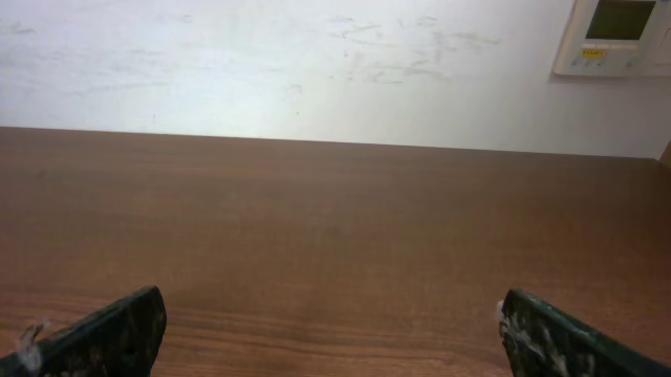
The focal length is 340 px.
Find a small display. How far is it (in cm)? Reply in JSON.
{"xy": [621, 17], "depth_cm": 50.9}
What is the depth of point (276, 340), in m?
0.275
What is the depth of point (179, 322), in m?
0.288
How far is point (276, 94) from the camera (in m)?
0.591
